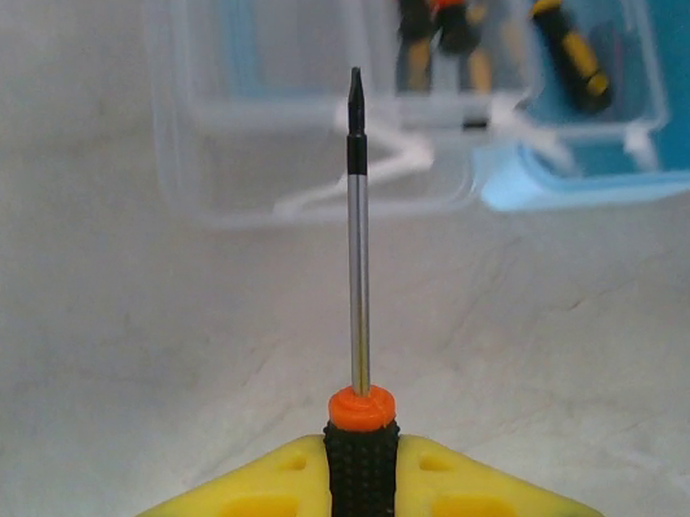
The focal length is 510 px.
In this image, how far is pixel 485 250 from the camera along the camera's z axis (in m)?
0.307

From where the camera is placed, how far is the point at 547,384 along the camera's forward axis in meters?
0.300

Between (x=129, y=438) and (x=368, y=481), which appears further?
(x=129, y=438)

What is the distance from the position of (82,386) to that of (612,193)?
0.304m

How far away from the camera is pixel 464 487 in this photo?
7.0 centimetres

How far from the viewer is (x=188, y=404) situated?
0.873ft

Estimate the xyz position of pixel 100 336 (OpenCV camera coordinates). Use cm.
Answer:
(-12.7, 4.0, 26.5)

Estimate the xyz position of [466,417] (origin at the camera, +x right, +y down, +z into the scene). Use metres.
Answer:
(0.070, 0.092, 0.288)

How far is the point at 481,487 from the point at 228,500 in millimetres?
35

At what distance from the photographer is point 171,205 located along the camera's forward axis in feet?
0.925

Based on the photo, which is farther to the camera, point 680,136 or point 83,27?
point 680,136

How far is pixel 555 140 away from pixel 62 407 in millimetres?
269

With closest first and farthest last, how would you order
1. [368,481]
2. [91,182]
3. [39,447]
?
[368,481] → [39,447] → [91,182]

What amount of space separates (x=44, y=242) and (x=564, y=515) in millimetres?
280

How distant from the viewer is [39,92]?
11.06 inches

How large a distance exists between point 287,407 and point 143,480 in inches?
3.16

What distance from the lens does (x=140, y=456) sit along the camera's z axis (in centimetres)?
25.8

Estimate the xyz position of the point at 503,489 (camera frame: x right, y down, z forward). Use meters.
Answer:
(0.022, 0.032, 0.069)

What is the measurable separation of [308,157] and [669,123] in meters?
0.233

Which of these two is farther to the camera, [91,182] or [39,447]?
[91,182]

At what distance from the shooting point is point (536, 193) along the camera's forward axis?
0.261 meters

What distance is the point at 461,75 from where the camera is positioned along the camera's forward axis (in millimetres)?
198

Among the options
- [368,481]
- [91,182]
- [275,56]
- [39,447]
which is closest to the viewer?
[368,481]
